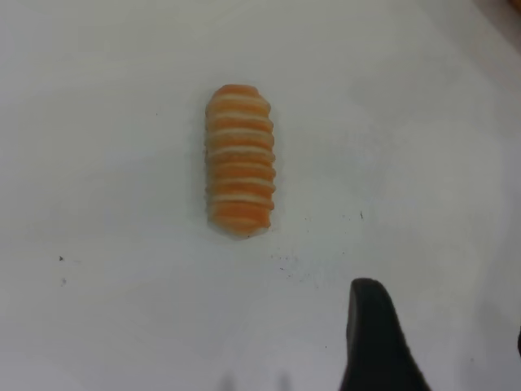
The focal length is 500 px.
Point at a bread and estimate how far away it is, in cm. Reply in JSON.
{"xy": [239, 126], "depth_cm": 42.2}
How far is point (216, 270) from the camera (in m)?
0.425
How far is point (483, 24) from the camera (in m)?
0.551
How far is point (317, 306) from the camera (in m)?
0.419
